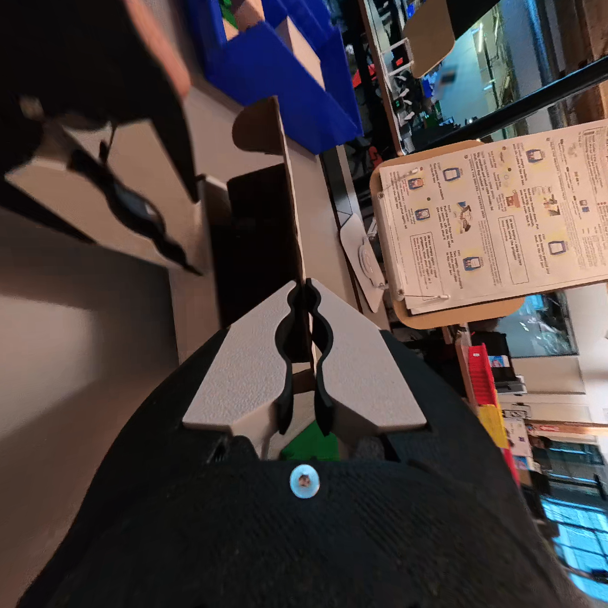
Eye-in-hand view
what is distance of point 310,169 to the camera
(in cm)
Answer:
Looks like 50.4 cm.
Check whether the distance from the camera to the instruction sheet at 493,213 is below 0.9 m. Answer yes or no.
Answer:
yes
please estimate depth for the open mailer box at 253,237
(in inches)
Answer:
About 7.0 in.
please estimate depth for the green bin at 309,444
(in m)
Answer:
Depth: 0.329 m.
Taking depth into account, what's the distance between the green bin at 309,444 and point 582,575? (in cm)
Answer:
My estimate is 753.1 cm.
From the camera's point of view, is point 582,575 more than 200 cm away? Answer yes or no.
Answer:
yes
